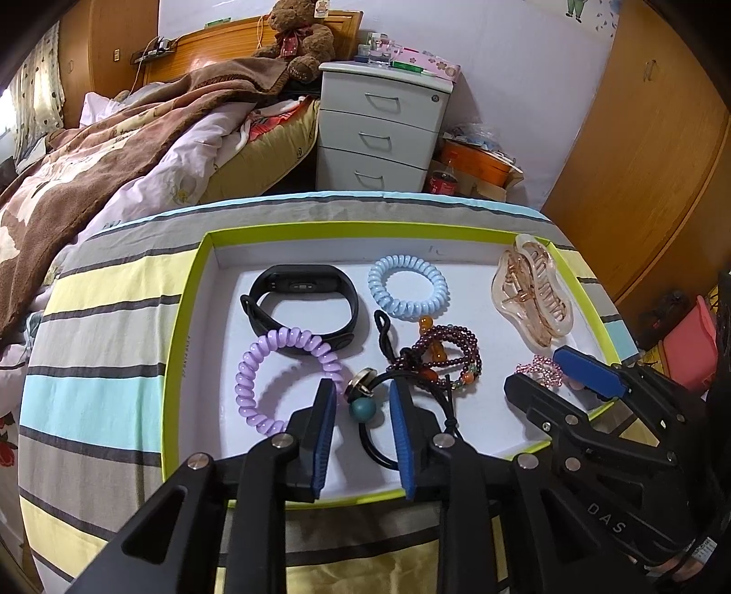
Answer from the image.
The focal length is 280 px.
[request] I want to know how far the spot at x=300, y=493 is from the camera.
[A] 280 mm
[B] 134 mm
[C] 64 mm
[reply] C
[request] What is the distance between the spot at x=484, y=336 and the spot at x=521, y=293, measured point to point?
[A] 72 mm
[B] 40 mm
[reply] B
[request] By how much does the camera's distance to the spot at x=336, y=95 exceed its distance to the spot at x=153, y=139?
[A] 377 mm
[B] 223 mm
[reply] B
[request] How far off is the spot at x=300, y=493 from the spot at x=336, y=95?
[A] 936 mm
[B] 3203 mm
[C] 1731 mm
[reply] A
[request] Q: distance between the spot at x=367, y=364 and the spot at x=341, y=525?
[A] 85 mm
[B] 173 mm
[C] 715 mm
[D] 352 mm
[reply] A
